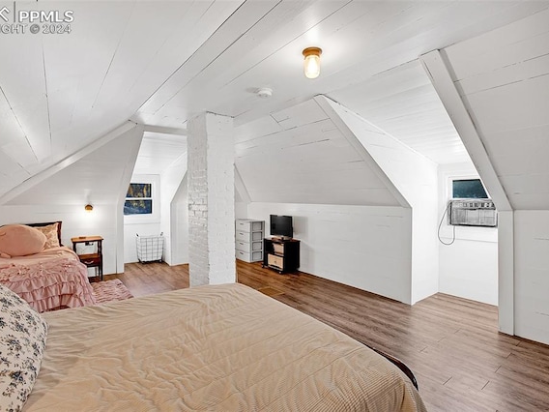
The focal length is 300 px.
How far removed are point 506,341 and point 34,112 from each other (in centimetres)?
398

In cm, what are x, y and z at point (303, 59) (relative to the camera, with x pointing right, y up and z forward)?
(19, 95, 194)

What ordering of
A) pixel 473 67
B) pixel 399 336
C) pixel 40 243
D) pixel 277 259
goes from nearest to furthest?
pixel 473 67 < pixel 399 336 < pixel 40 243 < pixel 277 259

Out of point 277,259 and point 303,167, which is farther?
point 277,259

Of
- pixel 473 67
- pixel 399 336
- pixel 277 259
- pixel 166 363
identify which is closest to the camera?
pixel 166 363

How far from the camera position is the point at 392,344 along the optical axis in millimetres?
2796

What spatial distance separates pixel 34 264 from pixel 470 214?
17.1 ft

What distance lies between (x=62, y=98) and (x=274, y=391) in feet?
4.66

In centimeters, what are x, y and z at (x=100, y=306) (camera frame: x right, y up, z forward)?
(-104, -60, 174)

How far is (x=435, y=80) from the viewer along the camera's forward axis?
212 cm

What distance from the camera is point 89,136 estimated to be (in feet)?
9.24

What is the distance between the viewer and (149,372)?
1115 mm

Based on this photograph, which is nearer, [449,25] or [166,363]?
[166,363]

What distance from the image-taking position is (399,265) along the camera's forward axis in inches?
156

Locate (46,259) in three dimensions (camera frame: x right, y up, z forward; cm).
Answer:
(-262, -62, 332)

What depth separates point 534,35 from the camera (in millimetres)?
1696

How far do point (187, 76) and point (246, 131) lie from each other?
2.03 metres

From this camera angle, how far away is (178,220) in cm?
567

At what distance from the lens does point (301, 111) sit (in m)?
3.28

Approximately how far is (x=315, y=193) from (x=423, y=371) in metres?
2.84

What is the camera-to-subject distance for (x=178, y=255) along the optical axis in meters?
5.74

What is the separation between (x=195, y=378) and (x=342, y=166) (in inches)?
124
